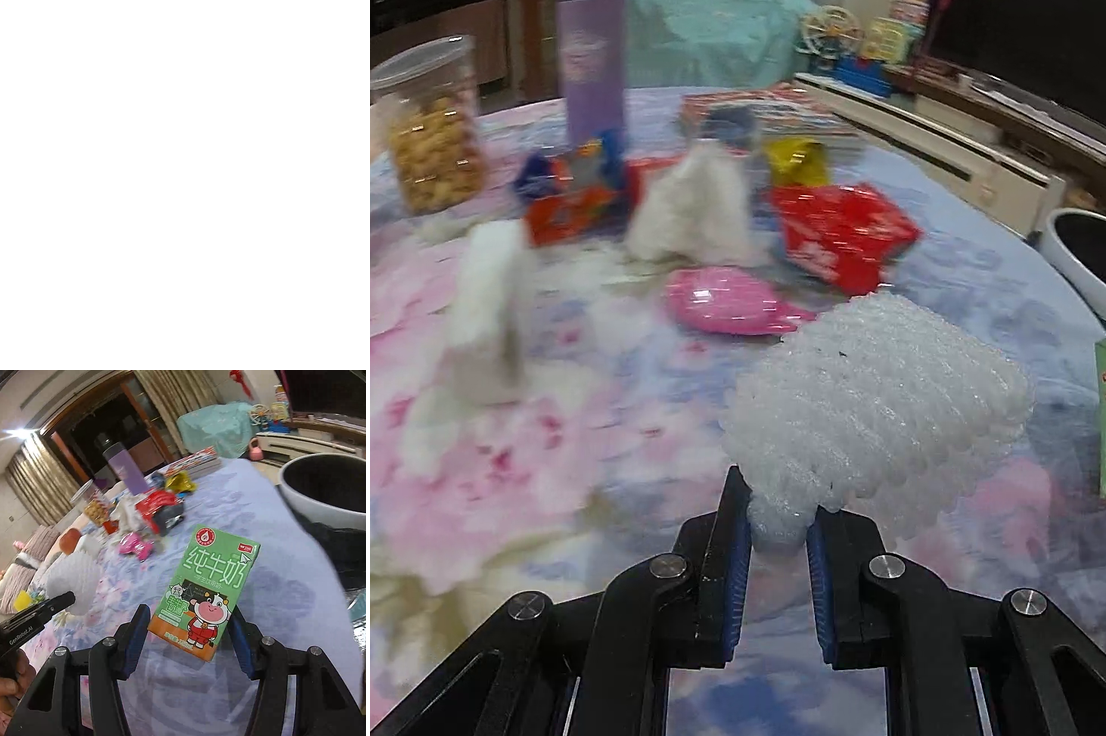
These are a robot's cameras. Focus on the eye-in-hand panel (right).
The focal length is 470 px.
**The white sponge block at pixel (485, 310) is how far from the camera?
(A) 17.0 cm
(B) 30.7 cm
(C) 55.5 cm**
A

**distance camera the pink brush at pixel (724, 303)
(A) 5.8 cm
(B) 14.5 cm
(C) 9.1 cm
(D) 23.0 cm**
D

**How far from the camera would you say the floral tablecloth at pixel (379, 469) is?
(A) 16.4 cm
(B) 3.9 cm
(C) 8.0 cm
(D) 33.7 cm**
A

**Which one's further back, the TV at pixel (1098, 30) or the snack jar at pixel (428, 128)?
(A) the snack jar
(B) the TV**
B

**Which is nearer in depth, the purple bottle at pixel (591, 61) or the red wrapper at pixel (841, 231)?
(A) the red wrapper
(B) the purple bottle**
A

**Along the optical axis, what's the offset from point (825, 422) to point (871, 4)?
(A) 75.8 cm
(B) 138.0 cm**
B

